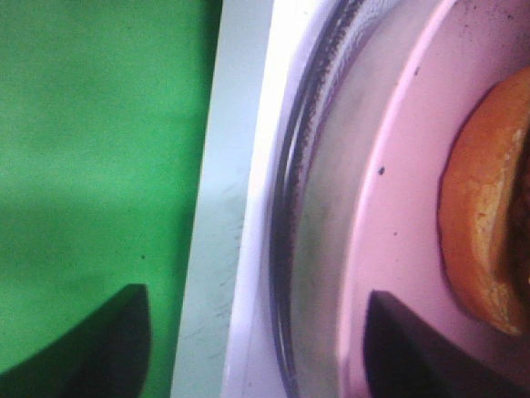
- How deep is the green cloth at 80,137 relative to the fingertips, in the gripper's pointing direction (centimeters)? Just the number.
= 3.6
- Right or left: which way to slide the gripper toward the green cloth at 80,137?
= left
